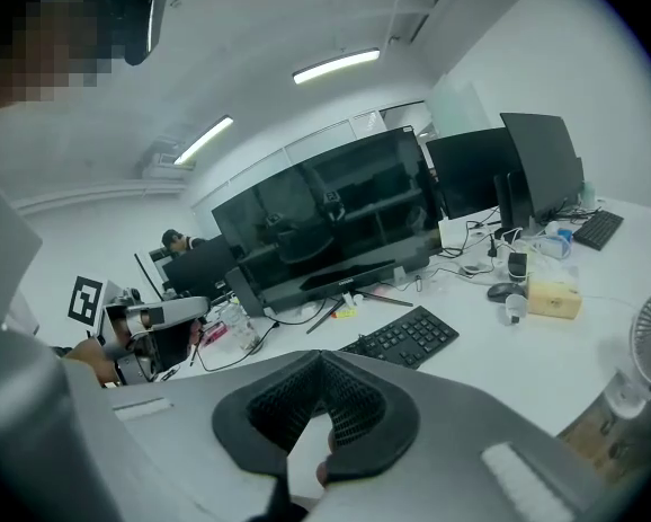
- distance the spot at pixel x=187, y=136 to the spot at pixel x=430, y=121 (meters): 4.08
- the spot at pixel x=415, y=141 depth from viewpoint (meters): 0.36
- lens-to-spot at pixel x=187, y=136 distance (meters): 2.01
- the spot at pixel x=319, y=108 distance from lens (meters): 2.18
